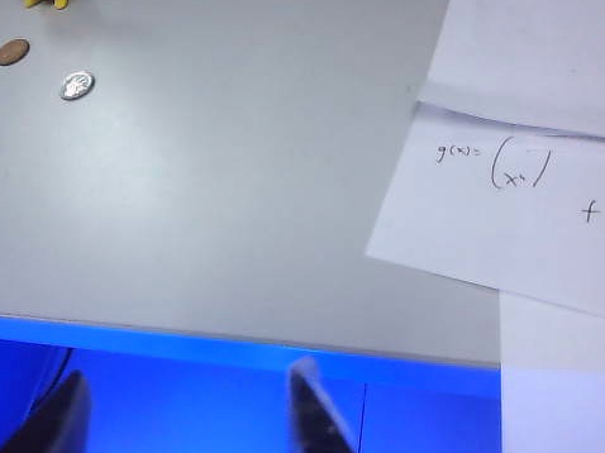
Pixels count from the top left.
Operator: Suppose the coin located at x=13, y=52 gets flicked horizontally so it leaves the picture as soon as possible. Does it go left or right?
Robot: left
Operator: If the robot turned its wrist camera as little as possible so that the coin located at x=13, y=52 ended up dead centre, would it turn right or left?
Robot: left
